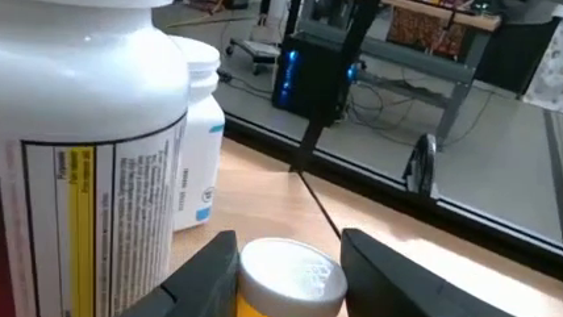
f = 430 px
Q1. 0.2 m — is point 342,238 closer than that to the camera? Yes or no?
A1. Yes.

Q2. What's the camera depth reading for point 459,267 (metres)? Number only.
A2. 0.304

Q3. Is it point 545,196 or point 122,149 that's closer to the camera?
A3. point 122,149

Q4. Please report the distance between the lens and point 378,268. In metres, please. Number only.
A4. 0.081

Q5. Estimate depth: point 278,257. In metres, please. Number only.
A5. 0.097

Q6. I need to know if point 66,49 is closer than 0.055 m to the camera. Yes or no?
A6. No.

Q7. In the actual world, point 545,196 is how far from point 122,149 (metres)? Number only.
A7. 2.768

